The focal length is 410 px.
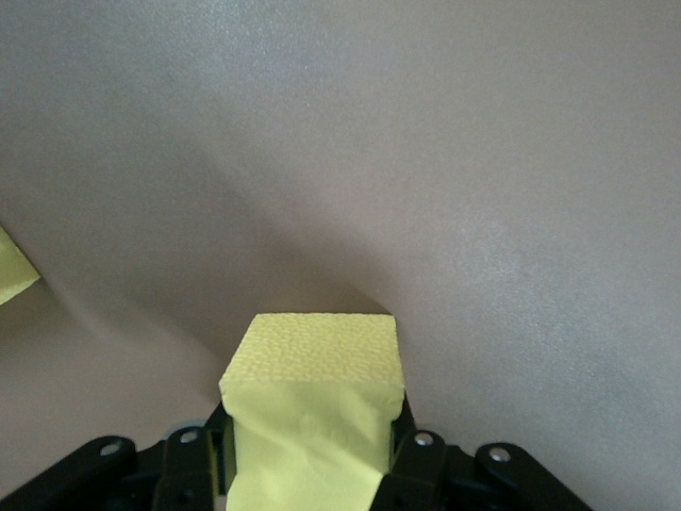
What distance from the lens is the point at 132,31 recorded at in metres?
0.159

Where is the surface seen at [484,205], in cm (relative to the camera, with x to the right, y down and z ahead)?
(5.7, -2.2, 16.7)

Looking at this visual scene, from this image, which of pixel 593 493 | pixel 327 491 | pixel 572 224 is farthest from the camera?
pixel 593 493

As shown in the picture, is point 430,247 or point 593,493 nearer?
point 430,247

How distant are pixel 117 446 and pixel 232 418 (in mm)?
33

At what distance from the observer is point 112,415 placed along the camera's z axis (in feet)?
0.646

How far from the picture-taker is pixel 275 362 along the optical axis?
5.25 inches

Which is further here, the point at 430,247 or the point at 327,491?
the point at 430,247

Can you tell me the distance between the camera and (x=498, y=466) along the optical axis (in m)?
0.102

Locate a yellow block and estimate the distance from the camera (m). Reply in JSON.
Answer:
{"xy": [311, 409], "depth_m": 0.123}

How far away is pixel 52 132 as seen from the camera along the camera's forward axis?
16.9cm

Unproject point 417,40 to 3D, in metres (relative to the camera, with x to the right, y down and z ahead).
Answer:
(0.028, -0.083, 0.155)

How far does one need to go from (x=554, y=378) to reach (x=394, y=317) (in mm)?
79

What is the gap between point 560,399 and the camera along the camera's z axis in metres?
0.184

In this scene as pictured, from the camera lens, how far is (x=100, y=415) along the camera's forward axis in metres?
0.197

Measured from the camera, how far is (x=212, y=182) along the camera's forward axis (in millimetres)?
170

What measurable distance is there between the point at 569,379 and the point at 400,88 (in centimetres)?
14.5

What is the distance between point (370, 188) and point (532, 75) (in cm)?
7.5
